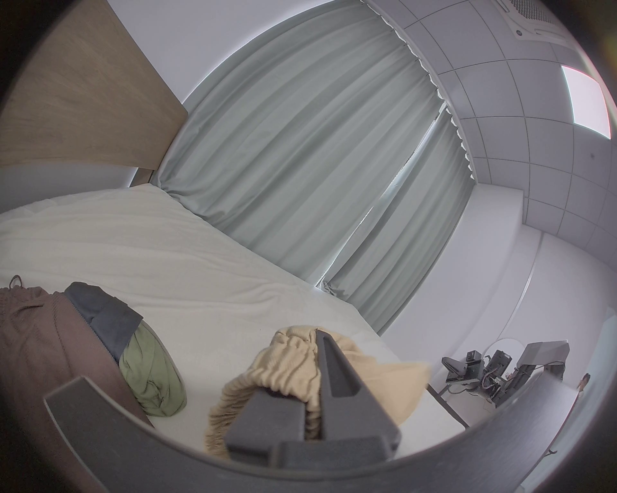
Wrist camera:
Along the viewing direction, how far away is the point at (254, 308)?
A: 37.3 cm
B: 17.2 cm
C: 25.4 cm
D: 55.0 cm
D
Estimate depth: the point at (421, 198).
A: 617.9 cm
B: 297.7 cm
C: 143.4 cm
C
Depth estimate for the point at (256, 219), please.
A: 234.9 cm
B: 107.3 cm
B
